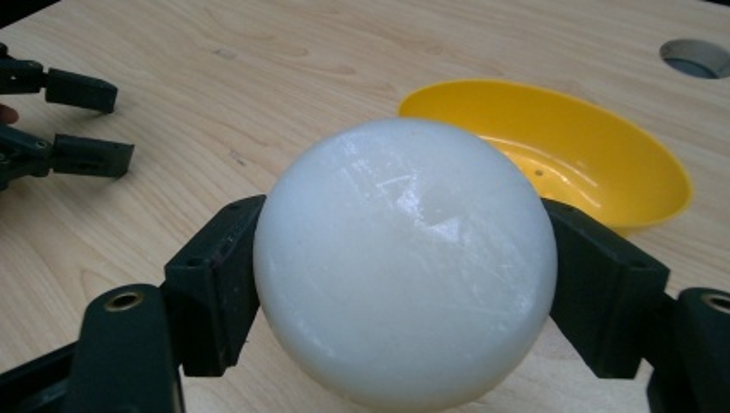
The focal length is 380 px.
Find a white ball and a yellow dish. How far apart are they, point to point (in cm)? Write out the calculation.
White ball: pixel (407, 262), depth ≈ 7.0 cm
Yellow dish: pixel (596, 166), depth ≈ 18.4 cm
Offset in the image plane ≈ 11.1 cm
Depth offset = 18.4 − 7.0 = 11.4 cm
Distance = √(offset in the image plane² + depth offset²) = √(11.1² + 11.4²) = 15.9 cm
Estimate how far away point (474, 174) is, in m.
0.08
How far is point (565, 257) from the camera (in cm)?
8.2
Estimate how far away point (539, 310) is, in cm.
7.0
